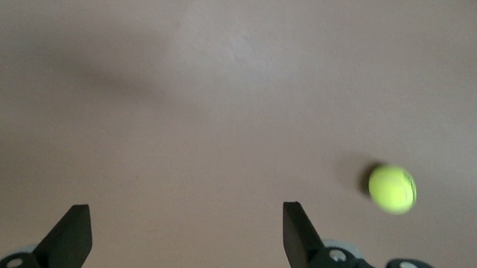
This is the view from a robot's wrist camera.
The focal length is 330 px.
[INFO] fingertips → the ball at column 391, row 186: 447 mm
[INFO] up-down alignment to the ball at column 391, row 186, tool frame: down 127 mm
